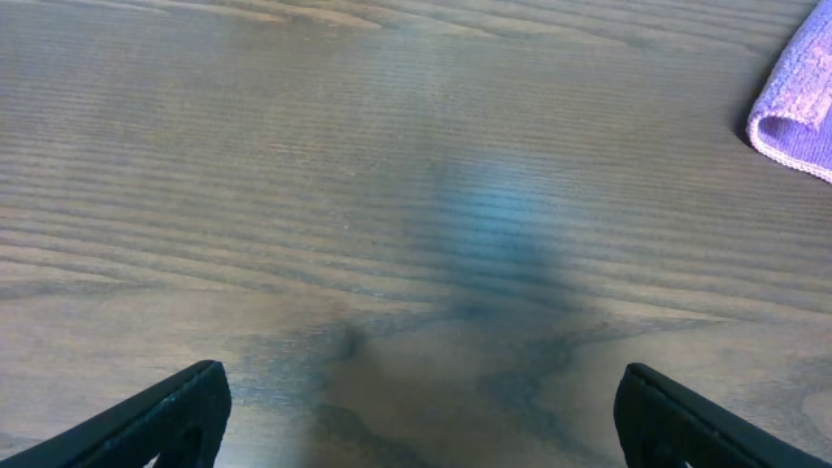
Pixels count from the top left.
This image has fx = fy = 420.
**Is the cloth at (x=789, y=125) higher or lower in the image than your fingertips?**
higher

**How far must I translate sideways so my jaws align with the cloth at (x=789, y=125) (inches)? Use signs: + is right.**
8.4

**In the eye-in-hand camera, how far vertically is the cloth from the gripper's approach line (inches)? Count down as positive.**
-0.9

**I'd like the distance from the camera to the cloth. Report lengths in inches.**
9.5

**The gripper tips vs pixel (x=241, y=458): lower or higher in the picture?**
higher

